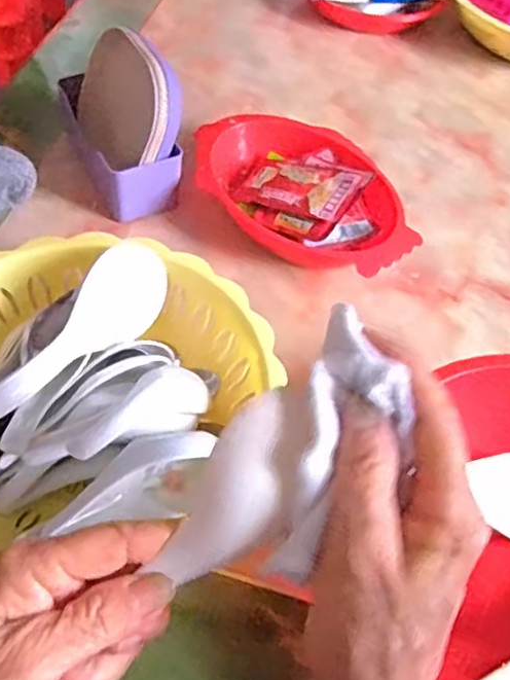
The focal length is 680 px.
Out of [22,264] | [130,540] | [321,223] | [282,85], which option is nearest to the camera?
[130,540]

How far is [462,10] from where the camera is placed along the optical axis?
0.795 metres

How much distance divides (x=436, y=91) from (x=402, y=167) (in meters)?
0.154

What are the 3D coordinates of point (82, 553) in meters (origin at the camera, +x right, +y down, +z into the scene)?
(-0.066, 0.081, 0.259)

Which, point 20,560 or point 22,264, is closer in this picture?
point 20,560

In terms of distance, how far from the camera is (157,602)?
26.2cm

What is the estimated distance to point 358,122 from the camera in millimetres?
720

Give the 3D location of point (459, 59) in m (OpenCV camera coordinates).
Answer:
(0.243, -0.336, 0.803)

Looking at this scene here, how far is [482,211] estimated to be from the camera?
0.650m

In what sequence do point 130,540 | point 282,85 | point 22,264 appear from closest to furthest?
point 130,540, point 22,264, point 282,85

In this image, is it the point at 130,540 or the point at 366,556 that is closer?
the point at 366,556

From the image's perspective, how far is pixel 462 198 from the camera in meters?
0.659

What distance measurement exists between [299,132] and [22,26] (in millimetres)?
845

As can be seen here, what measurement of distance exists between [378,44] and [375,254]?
39.7cm

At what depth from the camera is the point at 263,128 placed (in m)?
0.621

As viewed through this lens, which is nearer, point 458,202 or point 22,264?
point 22,264

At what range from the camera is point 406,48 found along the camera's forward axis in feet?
2.675

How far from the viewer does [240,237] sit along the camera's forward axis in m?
0.605

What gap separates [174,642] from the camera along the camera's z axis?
0.404m

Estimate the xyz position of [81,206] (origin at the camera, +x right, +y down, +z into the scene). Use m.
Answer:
(-0.160, -0.124, 0.615)

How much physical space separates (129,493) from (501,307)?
1.173 ft

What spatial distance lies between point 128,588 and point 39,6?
1250 millimetres

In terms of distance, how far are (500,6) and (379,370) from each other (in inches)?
26.90
